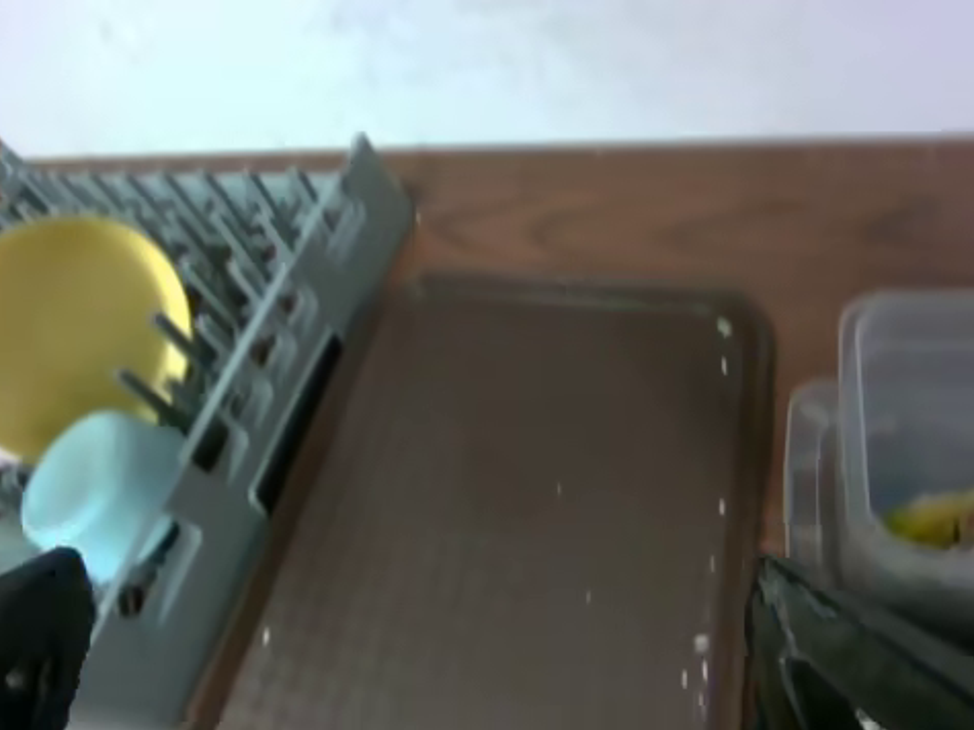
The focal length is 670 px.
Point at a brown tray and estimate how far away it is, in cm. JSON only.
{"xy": [501, 587], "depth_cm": 40.1}
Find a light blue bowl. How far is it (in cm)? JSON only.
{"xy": [103, 474], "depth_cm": 42.2}
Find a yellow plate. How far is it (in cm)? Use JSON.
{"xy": [62, 288], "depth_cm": 47.9}
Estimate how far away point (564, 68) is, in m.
0.528
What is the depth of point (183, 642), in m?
0.420
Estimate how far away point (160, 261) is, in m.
0.518
